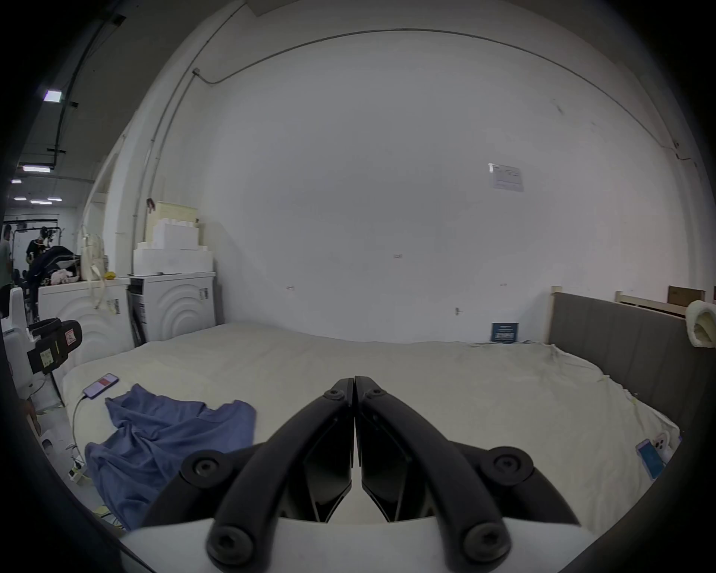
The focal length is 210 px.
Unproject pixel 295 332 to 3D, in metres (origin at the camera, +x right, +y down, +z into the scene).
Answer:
(-0.381, 0.271, 1.219)

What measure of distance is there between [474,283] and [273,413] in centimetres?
109.8

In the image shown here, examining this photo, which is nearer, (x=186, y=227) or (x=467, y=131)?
(x=467, y=131)

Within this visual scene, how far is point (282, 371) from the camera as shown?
0.709 m

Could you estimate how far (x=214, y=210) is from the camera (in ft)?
4.544

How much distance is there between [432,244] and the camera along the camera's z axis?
42.70 inches

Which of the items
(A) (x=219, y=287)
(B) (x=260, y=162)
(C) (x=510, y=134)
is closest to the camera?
(C) (x=510, y=134)

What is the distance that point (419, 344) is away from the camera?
105.9cm

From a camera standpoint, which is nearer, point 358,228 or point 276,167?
point 358,228

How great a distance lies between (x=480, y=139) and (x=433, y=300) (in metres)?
1.047

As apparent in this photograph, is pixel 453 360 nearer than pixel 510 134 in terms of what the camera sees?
Yes

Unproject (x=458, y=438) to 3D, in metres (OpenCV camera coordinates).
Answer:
(0.235, 0.357, 0.382)

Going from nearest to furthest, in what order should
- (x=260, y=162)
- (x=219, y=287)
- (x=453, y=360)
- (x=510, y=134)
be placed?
(x=453, y=360), (x=510, y=134), (x=260, y=162), (x=219, y=287)

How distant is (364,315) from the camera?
118.8 cm

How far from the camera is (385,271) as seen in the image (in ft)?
3.763

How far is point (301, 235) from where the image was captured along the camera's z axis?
4.056ft

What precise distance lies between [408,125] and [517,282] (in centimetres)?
114.3

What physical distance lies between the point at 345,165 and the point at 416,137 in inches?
18.60

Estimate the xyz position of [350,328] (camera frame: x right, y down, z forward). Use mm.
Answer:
(-46, 237, 1210)

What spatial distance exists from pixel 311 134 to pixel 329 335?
1331mm

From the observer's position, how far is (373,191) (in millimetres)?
1126

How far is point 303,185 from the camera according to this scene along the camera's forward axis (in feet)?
3.967

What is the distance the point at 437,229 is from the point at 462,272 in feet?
0.889
